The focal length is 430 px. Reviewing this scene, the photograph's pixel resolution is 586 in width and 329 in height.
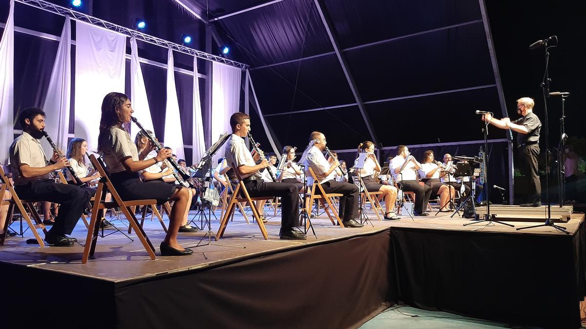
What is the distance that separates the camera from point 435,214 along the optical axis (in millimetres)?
7980

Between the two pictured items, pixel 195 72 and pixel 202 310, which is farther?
pixel 195 72

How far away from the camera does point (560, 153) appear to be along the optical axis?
5617mm

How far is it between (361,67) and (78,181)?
377 inches

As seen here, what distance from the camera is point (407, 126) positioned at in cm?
1387

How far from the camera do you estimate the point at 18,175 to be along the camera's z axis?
4156 millimetres

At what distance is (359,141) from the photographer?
14711mm

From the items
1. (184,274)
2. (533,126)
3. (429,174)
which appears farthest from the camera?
(429,174)

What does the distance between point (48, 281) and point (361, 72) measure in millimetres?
11777

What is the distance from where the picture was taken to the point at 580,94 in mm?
10797

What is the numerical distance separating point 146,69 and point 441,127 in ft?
30.6

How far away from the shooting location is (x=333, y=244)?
3.85 meters

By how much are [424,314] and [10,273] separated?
3537 millimetres

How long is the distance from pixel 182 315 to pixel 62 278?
706 mm

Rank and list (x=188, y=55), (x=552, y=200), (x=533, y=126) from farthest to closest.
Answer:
(x=188, y=55), (x=552, y=200), (x=533, y=126)

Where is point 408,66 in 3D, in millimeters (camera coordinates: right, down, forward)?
(3346, -2870, 12406)

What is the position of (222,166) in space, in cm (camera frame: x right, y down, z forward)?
(-132, 4, 800)

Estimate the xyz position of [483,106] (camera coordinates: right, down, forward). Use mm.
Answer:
(5572, -1698, 12461)

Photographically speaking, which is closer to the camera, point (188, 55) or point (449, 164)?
point (449, 164)

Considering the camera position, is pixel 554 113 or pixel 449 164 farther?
pixel 554 113

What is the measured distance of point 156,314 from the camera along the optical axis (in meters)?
2.30

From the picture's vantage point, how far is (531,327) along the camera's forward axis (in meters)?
3.84

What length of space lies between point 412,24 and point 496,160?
16.0 ft
